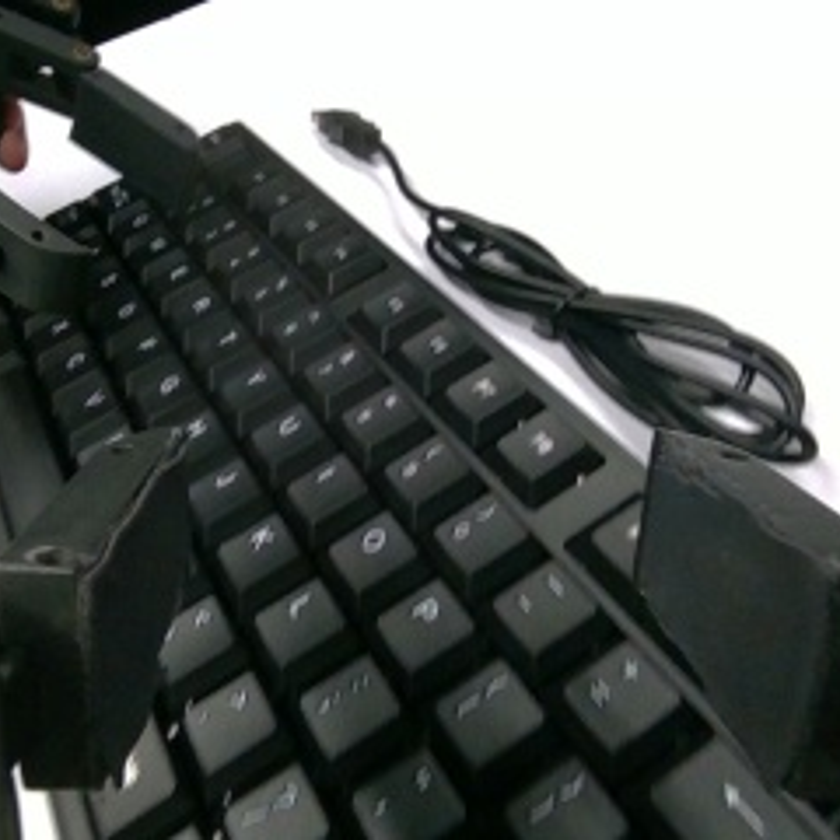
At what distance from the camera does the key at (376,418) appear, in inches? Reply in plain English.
The key at (376,418) is at a depth of 6.7 inches.
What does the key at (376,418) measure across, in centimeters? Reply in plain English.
The breadth of the key at (376,418) is about 1.6 centimeters.
